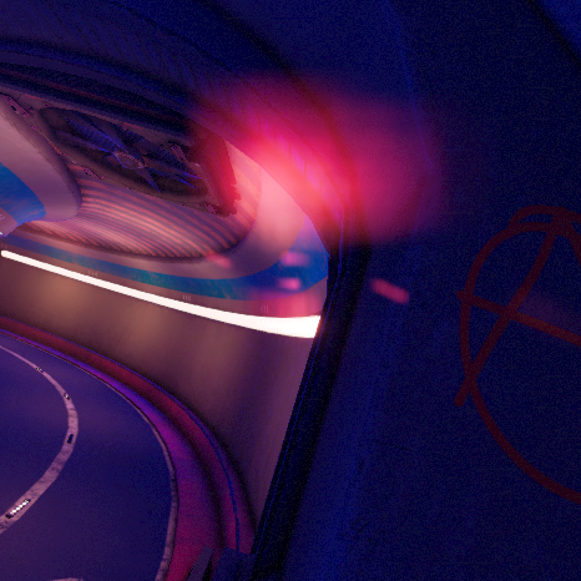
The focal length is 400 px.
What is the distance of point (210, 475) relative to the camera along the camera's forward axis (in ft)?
65.3

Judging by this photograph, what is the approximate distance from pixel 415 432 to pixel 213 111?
7512 millimetres

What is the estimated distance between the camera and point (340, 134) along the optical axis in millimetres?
5370

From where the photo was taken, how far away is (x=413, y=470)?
8.15 feet

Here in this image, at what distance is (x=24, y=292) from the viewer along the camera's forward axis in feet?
152

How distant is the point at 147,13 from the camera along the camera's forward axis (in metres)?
5.99

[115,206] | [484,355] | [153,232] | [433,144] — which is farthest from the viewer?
[153,232]

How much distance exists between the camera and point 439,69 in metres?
2.93

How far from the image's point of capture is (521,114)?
286 cm

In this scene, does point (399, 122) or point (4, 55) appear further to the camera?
point (4, 55)

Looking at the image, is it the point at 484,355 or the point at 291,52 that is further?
the point at 291,52

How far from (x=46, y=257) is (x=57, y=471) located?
3723cm

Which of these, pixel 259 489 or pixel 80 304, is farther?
pixel 80 304

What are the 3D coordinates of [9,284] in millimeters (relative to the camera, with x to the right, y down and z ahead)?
(-32780, -748, 46702)

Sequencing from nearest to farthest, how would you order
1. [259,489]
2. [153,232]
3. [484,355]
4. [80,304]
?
[484,355] < [259,489] < [153,232] < [80,304]

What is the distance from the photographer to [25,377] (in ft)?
93.1

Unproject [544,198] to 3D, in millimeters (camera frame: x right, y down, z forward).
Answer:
(1778, -646, 2760)

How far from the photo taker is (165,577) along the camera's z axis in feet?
38.3

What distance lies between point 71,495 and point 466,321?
54.1 feet

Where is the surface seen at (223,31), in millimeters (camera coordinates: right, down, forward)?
(-1014, -3957, 5919)

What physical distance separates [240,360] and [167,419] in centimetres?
904

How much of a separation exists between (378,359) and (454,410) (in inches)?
21.7

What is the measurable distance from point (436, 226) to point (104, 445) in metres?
21.9
